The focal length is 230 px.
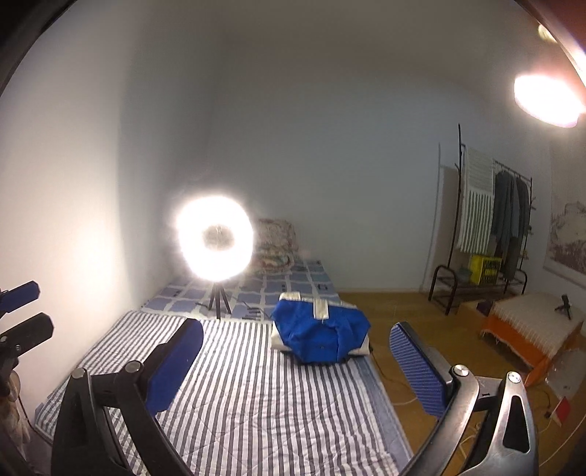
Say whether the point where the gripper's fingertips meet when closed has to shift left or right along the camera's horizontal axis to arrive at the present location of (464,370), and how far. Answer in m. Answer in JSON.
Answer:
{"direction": "right", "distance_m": 0.065}

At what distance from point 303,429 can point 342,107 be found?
86.08 inches

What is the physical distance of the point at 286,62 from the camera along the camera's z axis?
1.549 metres

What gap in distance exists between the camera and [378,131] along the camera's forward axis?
1.795 meters

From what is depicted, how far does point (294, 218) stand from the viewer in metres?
1.943

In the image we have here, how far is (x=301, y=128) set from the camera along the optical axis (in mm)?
1749

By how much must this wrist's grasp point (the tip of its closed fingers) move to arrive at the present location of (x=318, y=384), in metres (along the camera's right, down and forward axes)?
(0.068, 0.357, 0.444)

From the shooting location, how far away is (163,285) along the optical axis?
3.931 ft

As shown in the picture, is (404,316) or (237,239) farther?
(404,316)

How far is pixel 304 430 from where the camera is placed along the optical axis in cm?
41.1

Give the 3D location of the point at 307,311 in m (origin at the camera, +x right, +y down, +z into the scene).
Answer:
(0.047, 0.228, 0.819)

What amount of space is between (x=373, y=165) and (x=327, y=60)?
3.748 feet

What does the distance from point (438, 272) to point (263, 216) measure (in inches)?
70.84

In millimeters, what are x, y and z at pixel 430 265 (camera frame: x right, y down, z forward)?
(1494, 178, 2173)

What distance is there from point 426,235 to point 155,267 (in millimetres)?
2396

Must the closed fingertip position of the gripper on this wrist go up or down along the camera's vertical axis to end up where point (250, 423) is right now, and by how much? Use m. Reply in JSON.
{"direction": "down", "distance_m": 0.379}

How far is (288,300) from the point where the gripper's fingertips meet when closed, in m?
0.730

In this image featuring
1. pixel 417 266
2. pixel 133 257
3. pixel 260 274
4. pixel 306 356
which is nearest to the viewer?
pixel 306 356

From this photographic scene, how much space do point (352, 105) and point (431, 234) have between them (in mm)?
1519

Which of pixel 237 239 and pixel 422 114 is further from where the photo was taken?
pixel 422 114

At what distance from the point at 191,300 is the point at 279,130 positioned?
59.04 inches

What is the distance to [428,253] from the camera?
214.1 centimetres

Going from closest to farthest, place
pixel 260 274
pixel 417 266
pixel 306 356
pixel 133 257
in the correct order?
1. pixel 306 356
2. pixel 133 257
3. pixel 260 274
4. pixel 417 266

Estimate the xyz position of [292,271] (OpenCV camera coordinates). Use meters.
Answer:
(-0.016, 0.155, 1.590)

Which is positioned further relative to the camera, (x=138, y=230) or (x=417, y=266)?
(x=417, y=266)

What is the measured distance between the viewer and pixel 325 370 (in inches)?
25.07

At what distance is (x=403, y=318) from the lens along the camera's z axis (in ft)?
5.374
